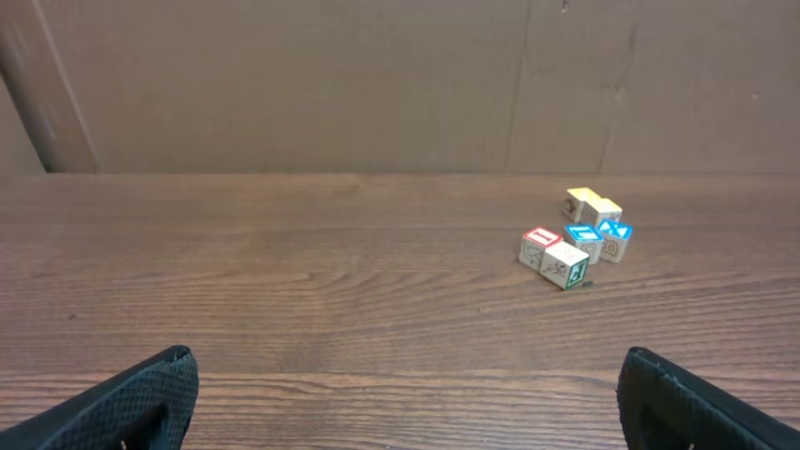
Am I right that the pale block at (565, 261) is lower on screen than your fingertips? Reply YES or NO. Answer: NO.
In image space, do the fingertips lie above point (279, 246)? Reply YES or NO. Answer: NO.
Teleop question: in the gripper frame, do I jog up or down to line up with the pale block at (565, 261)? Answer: Down.
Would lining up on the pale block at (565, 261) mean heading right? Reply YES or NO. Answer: YES.
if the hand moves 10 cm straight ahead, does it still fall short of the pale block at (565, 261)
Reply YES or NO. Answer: YES.
